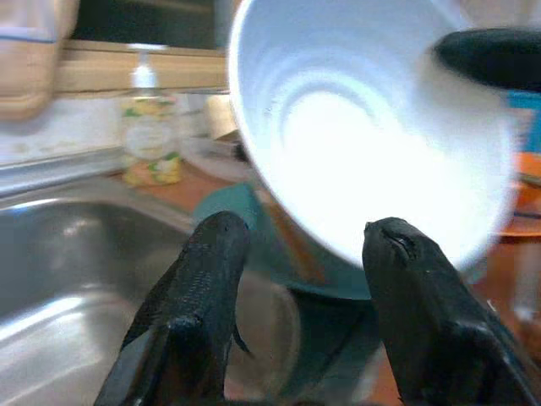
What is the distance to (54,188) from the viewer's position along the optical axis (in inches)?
17.29

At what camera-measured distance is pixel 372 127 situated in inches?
8.77

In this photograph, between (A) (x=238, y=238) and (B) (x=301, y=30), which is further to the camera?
(B) (x=301, y=30)

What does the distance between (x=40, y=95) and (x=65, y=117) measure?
49 mm

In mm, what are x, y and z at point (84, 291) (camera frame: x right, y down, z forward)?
(-245, 113, 442)

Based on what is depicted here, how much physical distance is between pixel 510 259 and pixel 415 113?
0.696 ft

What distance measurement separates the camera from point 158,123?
456 mm

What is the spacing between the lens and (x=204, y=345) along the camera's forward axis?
6.1cm

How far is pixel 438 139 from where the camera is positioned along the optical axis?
8.65 inches

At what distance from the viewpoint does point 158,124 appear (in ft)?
1.500

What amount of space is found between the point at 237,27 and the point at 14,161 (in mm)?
452

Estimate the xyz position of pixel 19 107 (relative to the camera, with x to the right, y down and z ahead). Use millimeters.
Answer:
(-320, -123, 428)

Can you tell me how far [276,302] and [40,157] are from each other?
0.418 meters

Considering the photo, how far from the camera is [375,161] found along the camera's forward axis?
0.215m

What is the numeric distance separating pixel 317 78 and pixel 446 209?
0.357 ft

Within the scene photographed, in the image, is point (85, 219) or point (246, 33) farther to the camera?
point (85, 219)

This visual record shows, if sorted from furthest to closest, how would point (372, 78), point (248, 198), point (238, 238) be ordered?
point (248, 198)
point (372, 78)
point (238, 238)

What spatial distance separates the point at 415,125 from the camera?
0.224m

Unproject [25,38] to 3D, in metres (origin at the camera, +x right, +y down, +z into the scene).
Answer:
(-0.284, -0.191, 0.389)

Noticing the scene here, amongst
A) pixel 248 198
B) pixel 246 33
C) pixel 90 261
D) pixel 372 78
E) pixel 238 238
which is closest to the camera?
pixel 238 238

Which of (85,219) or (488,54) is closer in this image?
(488,54)

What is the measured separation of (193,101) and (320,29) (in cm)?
48.7

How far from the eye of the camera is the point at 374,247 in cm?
9.4
